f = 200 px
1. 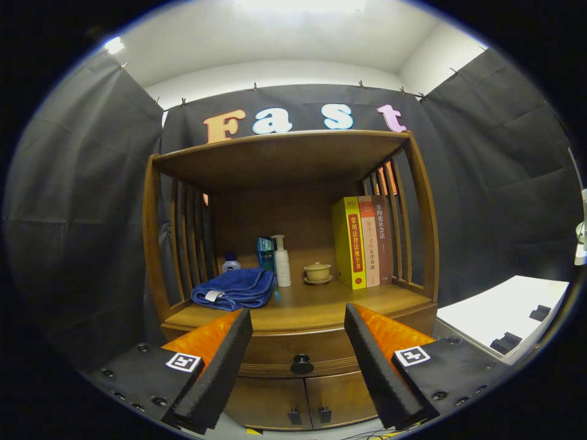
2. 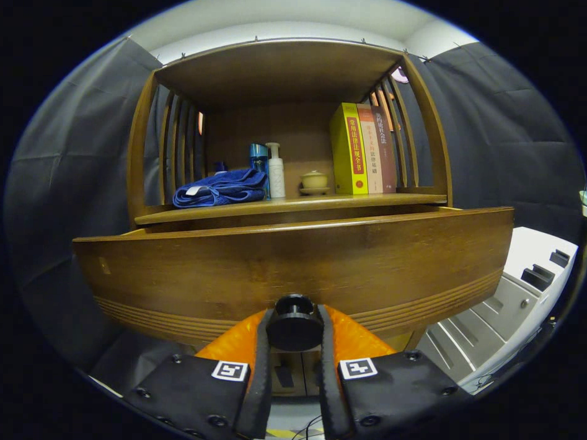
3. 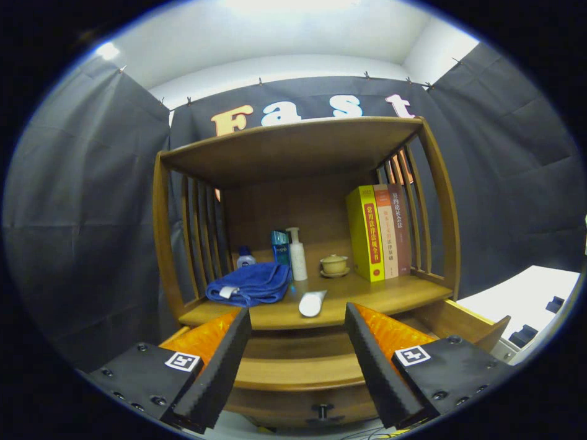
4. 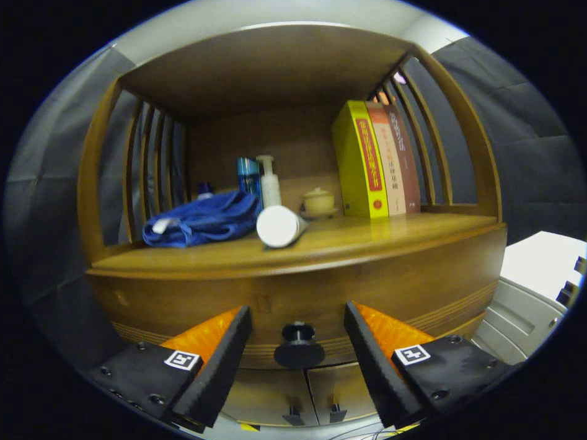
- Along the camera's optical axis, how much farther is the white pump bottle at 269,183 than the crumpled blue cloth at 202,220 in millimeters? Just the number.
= 214
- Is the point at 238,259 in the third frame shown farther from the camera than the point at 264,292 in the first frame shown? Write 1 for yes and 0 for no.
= 1
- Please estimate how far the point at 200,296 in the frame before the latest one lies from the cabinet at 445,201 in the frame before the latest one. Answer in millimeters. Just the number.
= 597
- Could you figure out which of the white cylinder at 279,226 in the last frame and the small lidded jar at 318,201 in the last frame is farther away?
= small lidded jar
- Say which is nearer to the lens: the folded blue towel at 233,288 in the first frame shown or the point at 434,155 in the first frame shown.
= folded blue towel at 233,288 in the first frame shown
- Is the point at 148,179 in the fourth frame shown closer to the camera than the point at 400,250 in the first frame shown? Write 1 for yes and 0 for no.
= 1
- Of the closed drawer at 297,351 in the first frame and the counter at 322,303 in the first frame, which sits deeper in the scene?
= counter
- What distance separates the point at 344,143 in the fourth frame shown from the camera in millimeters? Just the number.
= 436
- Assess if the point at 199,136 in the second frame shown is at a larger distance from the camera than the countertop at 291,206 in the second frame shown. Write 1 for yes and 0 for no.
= 1
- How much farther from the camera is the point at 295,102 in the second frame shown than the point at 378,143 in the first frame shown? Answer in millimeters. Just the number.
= 195
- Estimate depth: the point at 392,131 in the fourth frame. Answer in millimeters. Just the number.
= 349
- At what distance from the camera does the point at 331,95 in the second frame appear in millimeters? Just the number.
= 546
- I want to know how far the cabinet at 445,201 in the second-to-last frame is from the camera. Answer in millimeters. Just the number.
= 298
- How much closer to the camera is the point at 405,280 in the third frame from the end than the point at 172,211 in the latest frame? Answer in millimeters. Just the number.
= 158
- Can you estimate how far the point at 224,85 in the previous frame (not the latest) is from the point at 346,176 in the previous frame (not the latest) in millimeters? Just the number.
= 1201
